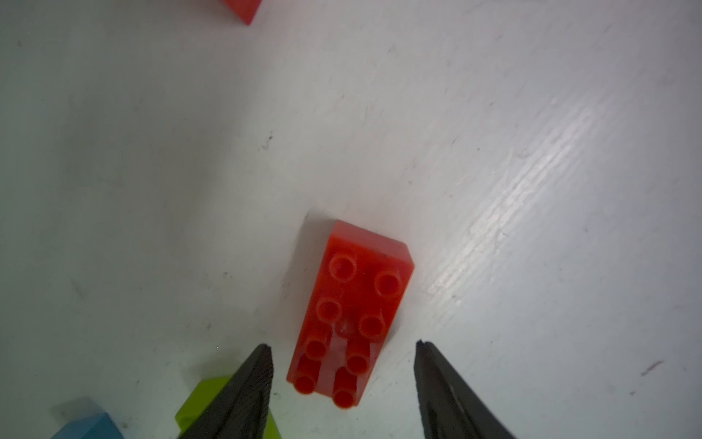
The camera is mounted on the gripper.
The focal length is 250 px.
From this vantage point, how far off is point [344, 346]? In inches, please. Tell me briefly.
3.7 in, roughly.
Tell me how far into the scene point [157, 79] sits, measured from the camera. In inches, please. Tell me briefly.
Around 3.8 in.
Is point [327, 120] or is point [165, 283] the farther one from the camera? Tell me briefly.
Point [165, 283], it's more distant.
Point [453, 225] is less than 2 in from camera, true? Return a boolean.
false
what's the real distance point [327, 120] to point [165, 283]
In inches, please. Tell me briefly.
Somewhere around 4.1 in.
Please report the distance between the lens and point [540, 261]. In inches, please. Tell me briefly.
Roughly 3.9 in.
How far would I have to move to get from point [344, 346] to point [544, 33] in a straight line? In inches, please. Tell me briefly.
I'd say 4.9 in.
